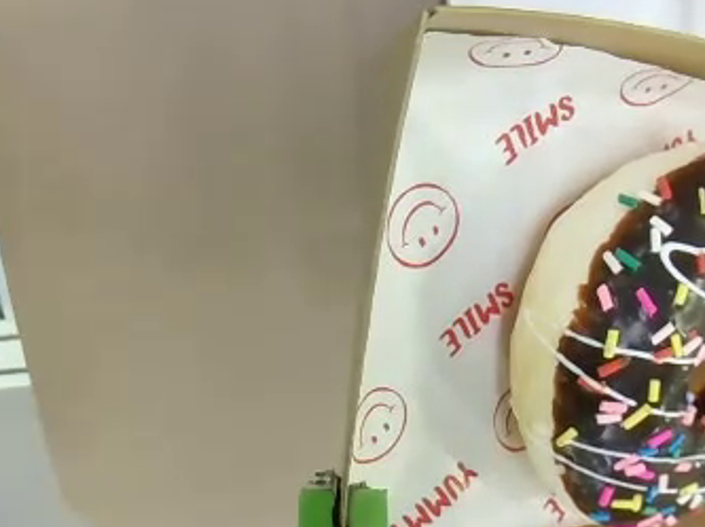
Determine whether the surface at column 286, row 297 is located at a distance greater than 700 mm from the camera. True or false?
False.

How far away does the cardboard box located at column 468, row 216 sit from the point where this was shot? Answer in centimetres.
14.7 cm.

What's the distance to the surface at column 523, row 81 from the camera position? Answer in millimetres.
146 mm.

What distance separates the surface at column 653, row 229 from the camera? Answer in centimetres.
13.4 cm.

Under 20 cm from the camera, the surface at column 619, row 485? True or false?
True.

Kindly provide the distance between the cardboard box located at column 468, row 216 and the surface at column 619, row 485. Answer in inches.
2.5 in.

